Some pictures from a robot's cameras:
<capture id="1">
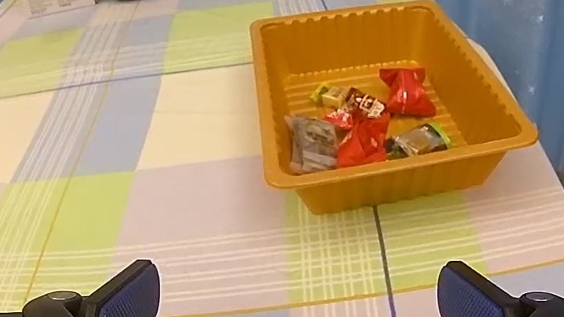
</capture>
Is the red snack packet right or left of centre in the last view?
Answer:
Right
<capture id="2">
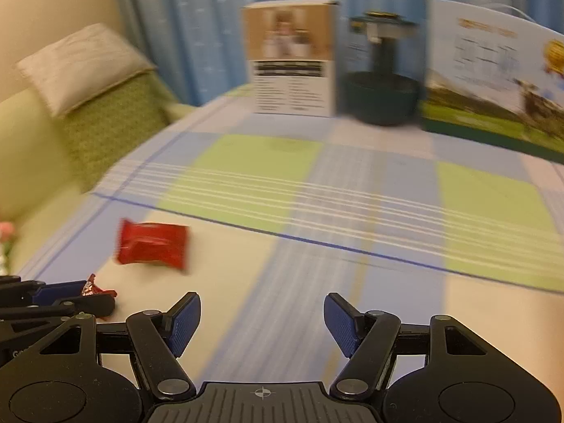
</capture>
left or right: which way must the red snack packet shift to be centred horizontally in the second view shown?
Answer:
Right
